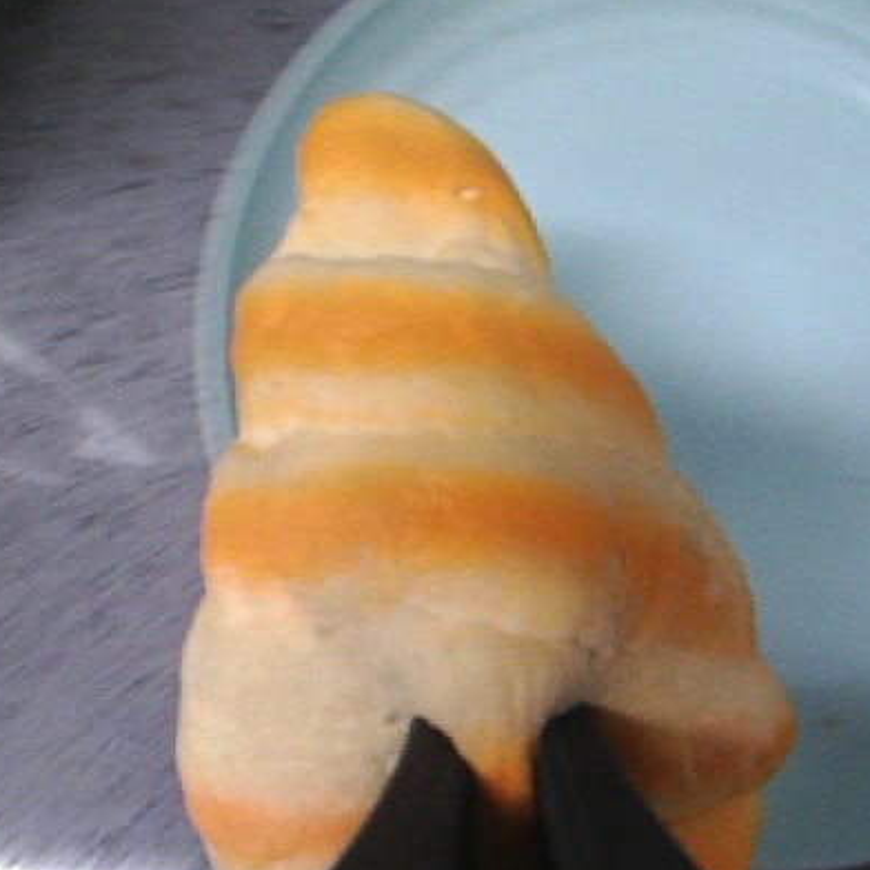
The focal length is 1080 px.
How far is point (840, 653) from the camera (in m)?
0.235
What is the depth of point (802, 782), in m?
0.224
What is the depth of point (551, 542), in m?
0.114
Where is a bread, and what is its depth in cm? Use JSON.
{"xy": [460, 535], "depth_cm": 11.2}
